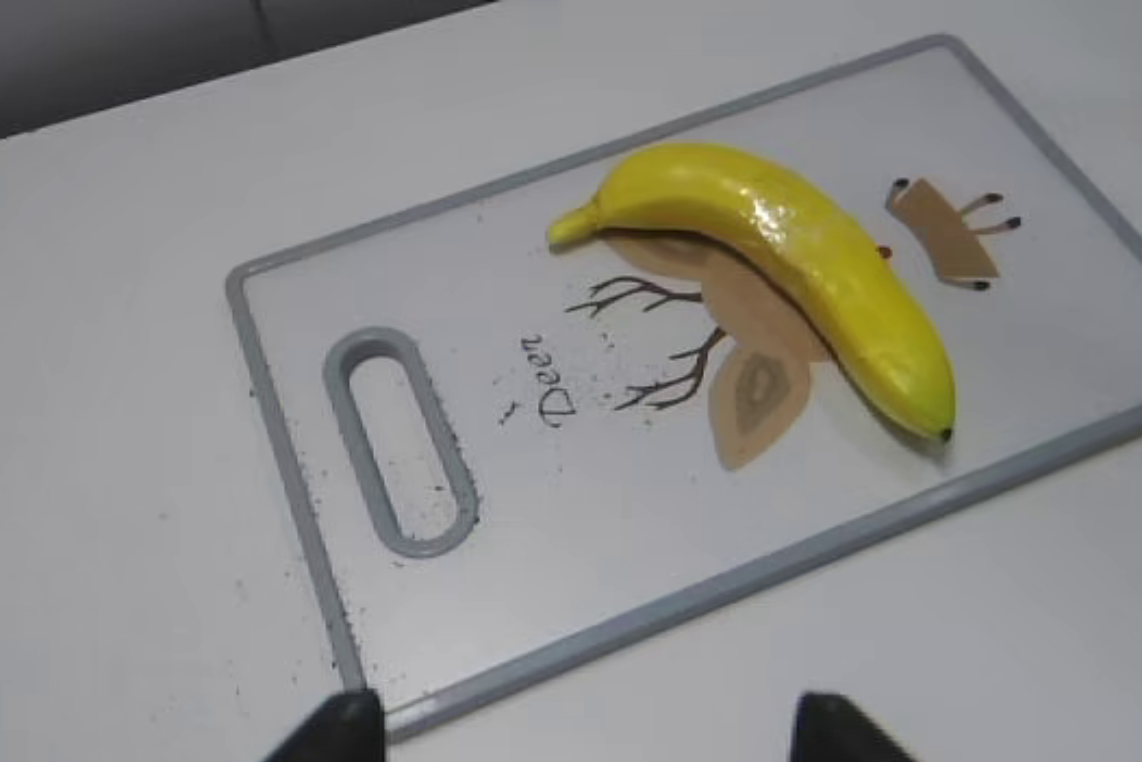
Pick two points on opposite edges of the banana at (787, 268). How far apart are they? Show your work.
True span ≈ 15.0 cm
Endpoints: (608, 176), (944, 349)
Span in the image = √((944 - 608)² + (349 - 176)²) = 378 px
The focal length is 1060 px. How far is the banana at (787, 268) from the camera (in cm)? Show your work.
Depth = focal length × true span / span in the image = 1060 × 15.0 / 378 = 42.1 cm
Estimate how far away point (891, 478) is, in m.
0.391
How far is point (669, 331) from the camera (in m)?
0.431
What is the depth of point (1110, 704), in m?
0.350
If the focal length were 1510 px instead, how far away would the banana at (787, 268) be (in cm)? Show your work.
Depth = focal length × true span / span in the image = 1510 × 15.0 / 378 = 59.9 cm
